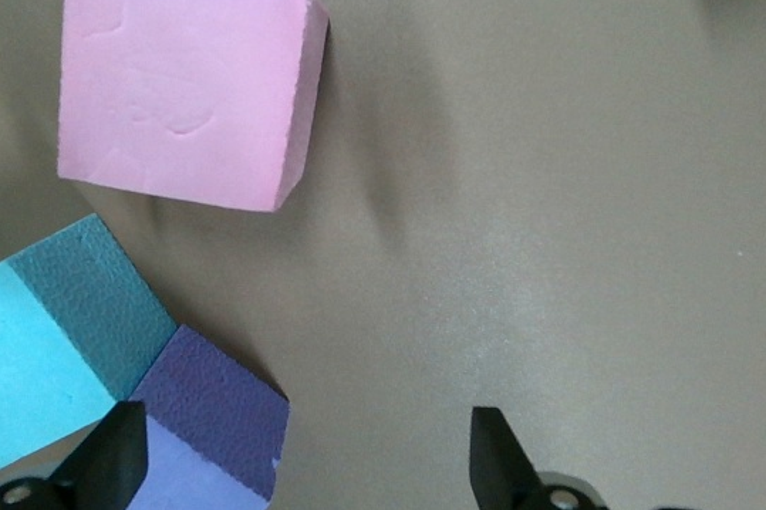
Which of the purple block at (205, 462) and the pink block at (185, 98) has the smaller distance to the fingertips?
The purple block sits closer.
